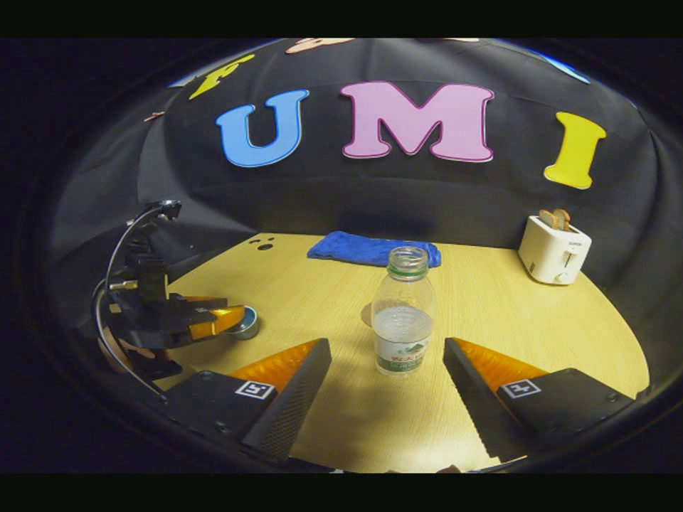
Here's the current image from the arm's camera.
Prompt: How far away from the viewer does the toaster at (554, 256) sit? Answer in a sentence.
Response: The z-distance from the camera to the toaster at (554, 256) is 36.1 cm.

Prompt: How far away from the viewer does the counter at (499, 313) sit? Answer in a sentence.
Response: The z-distance from the camera to the counter at (499, 313) is 34.8 cm.

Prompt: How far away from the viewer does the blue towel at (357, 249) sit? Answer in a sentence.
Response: The z-distance from the camera to the blue towel at (357, 249) is 64.9 cm.

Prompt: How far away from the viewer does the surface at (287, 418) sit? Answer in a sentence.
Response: The z-distance from the camera to the surface at (287, 418) is 6.8 cm.

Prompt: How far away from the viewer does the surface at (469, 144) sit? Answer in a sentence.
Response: The z-distance from the camera to the surface at (469, 144) is 46.1 cm.

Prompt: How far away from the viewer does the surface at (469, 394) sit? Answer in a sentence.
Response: The z-distance from the camera to the surface at (469, 394) is 8.0 cm.

